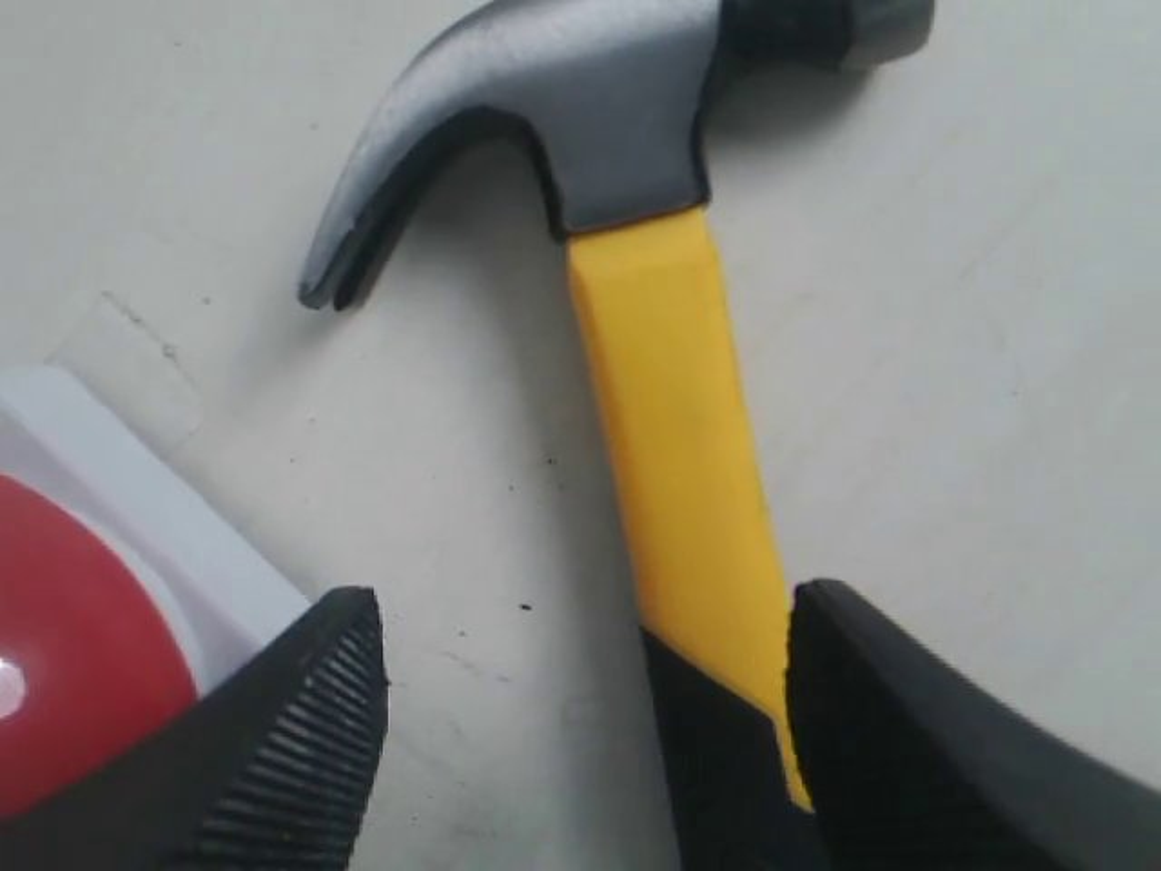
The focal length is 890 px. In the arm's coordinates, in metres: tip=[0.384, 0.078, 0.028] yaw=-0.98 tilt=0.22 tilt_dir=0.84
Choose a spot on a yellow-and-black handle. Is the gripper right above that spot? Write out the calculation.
Yellow-and-black handle: pixel (655, 420)
Going straight down, the gripper lands at: (595, 546)
Error right in the picture ≈ 0.009 m
Error up in the picture ≈ 0.028 m
Picture right, in the arm's axes = (cos(yaw), sin(yaw)) = (cos(-0.98), sin(-0.98)) = (0.557, -0.830)
Picture up, in the arm's axes = (-sin(yaw), cos(yaw)) = (0.830, 0.557)
Move = error right · picture right + error up · picture up = 0.009 · (0.557, -0.830) + 0.028 · (0.830, 0.557) = (0.028, 0.008) m
Goal = tip + move = (0.384, 0.078) + (0.028, 0.008) = (0.412, 0.086) m
Length of the move = √(0.028² + 0.008²) = 0.029 m
Lined up (within 0.02 m)? 0.029 ≥ 0.02, so no
